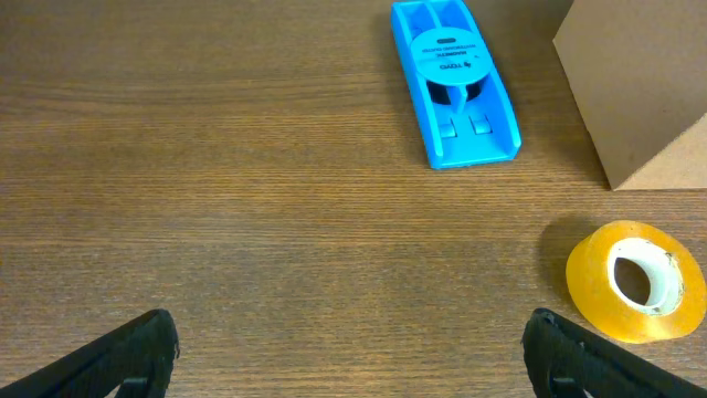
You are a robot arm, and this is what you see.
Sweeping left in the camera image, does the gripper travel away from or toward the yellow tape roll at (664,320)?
Away from
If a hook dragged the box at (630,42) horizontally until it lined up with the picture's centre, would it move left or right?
Left
